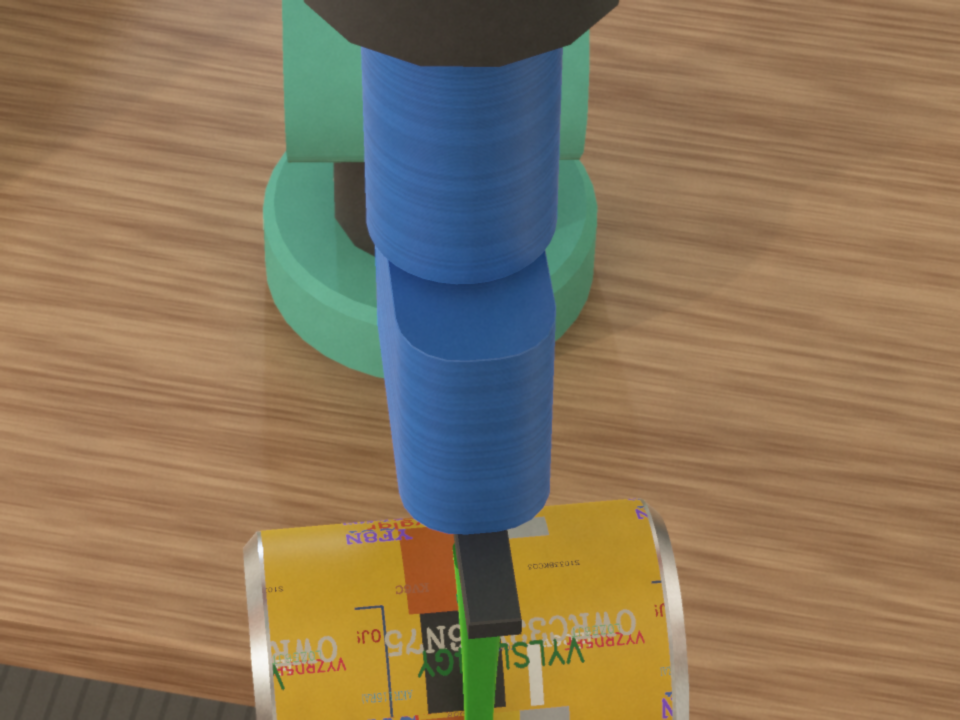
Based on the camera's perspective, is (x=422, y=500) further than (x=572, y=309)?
No

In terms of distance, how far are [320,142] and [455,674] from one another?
27.8 cm

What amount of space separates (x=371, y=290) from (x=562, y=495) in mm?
97

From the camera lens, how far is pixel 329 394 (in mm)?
1043

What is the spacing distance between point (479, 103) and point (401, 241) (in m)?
0.05

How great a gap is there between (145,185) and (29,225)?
46 millimetres

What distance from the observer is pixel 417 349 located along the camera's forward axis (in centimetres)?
64.1

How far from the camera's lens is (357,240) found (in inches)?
40.91

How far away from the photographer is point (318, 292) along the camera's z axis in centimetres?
103.0

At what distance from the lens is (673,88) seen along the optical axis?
1150mm

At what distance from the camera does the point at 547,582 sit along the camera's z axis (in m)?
0.75

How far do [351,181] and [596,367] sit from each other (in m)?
0.11

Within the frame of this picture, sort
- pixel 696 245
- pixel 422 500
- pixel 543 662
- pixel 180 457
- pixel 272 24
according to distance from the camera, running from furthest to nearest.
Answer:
pixel 272 24 → pixel 696 245 → pixel 180 457 → pixel 543 662 → pixel 422 500

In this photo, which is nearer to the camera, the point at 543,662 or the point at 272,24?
the point at 543,662

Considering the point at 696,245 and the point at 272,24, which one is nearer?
the point at 696,245

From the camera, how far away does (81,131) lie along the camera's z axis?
1.13 meters

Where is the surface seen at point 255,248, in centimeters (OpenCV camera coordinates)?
(-8.2, -4.1, 108.9)

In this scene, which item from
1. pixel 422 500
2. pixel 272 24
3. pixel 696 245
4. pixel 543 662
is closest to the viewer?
pixel 422 500

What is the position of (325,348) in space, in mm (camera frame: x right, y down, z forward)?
(-54, -4, 1046)

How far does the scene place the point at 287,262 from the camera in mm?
1039

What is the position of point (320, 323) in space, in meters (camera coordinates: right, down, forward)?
(-0.056, -0.013, 1.038)

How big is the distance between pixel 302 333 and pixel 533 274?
0.40m

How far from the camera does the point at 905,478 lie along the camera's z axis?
1.02 m
